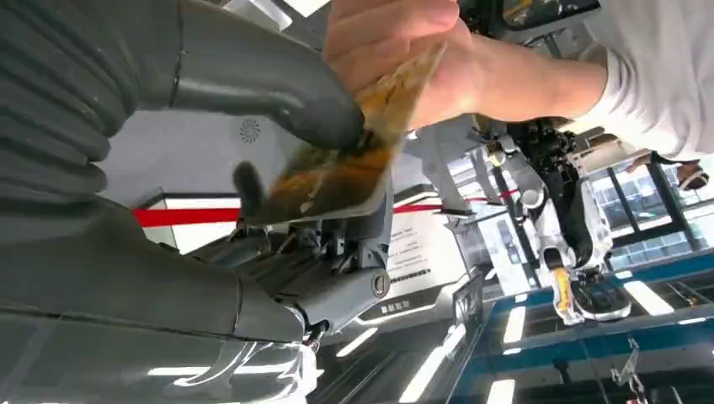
[INFO] pixel 569,278 camera distance: 1.71 m
[INFO] farther object (pixel 438,171 | pixel 487,130): Pixel 438,171
[INFO] depth at pixel 566,302: 1.73 m
[INFO] distance camera to pixel 258,125: 1.33 m
[INFO] depth reading for pixel 267,146: 1.33 m
